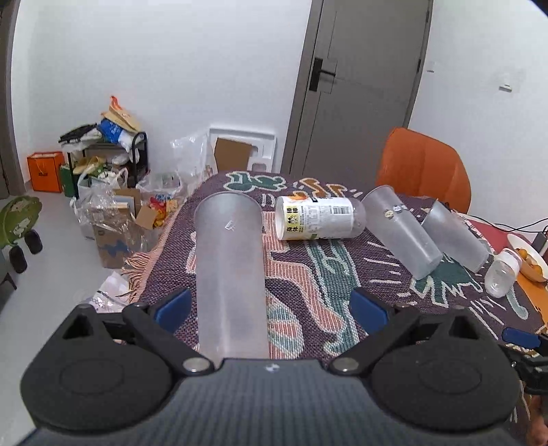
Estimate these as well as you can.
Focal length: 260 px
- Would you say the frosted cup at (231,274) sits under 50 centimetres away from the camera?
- yes
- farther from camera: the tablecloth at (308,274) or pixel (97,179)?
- pixel (97,179)
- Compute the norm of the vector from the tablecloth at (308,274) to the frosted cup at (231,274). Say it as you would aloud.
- twelve centimetres
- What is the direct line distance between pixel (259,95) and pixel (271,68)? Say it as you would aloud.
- twenty centimetres
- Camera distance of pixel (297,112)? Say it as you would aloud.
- one hundred fifty-five centimetres
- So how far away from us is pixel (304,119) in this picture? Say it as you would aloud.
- one hundred fifty-eight centimetres
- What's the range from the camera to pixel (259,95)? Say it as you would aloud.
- one hundred forty-nine centimetres
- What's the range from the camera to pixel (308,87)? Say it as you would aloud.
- one hundred forty-six centimetres
